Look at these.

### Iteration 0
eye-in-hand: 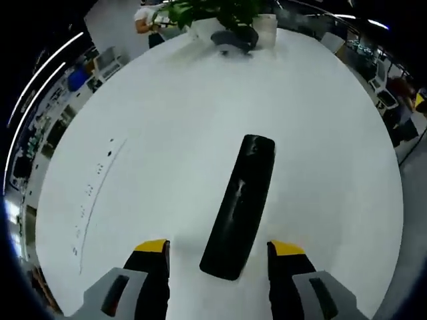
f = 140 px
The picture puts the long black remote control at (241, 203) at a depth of 5.2 inches.

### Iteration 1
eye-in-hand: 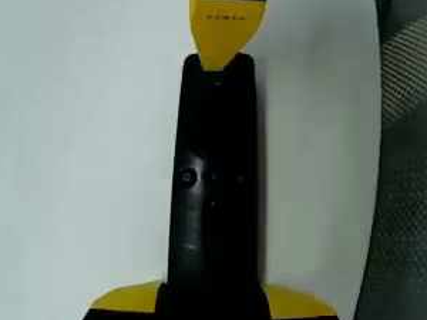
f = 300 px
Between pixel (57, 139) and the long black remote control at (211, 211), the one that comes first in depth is the long black remote control at (211, 211).
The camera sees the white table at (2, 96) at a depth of 6.4 inches.
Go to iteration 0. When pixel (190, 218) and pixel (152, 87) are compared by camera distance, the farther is pixel (152, 87).

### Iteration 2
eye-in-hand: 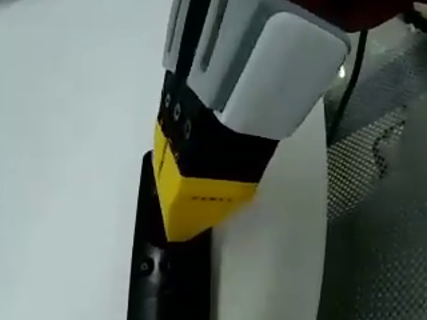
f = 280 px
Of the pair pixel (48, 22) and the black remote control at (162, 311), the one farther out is pixel (48, 22).
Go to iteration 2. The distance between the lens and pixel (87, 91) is 7.8 inches.
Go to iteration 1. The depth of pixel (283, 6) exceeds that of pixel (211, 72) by 1.6 inches.
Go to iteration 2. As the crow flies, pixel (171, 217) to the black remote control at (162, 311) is 1.9 inches.
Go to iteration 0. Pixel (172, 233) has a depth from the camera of 5.4 inches.
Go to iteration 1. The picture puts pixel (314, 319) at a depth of 3.1 inches.
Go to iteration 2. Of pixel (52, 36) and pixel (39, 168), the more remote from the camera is pixel (52, 36).
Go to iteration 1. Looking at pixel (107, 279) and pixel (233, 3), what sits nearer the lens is pixel (233, 3).
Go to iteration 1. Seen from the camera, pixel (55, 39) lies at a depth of 6.9 inches.
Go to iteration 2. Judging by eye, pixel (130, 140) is 6.9 inches from the camera.
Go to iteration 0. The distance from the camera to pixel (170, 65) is 12.6 inches.
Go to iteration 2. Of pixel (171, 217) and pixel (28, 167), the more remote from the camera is pixel (28, 167).
